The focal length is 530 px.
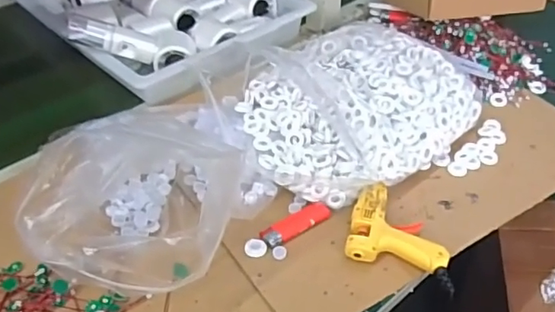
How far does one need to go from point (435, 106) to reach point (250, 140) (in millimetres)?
232

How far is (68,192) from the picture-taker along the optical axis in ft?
1.671

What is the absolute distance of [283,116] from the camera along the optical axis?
0.689m

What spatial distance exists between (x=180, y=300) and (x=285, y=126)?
0.857 ft

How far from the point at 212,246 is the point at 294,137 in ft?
0.774

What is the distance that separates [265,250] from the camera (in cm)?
55.5

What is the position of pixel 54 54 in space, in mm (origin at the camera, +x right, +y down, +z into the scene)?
(-344, -154, 890)

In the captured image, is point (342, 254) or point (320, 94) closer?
point (342, 254)

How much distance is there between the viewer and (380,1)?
0.946m

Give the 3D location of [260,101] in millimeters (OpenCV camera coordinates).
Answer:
(-19, -68, 704)

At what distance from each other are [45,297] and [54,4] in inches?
22.11

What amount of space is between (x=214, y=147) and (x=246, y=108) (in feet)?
0.806

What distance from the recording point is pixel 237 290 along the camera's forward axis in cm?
52.4

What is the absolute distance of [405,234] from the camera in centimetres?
53.8

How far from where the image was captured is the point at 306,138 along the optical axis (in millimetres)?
670

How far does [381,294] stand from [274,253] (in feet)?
0.389

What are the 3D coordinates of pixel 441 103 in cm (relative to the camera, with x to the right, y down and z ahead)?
(20.6, -6.5, 66.1)

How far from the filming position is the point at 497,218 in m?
0.583

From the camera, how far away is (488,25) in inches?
32.22
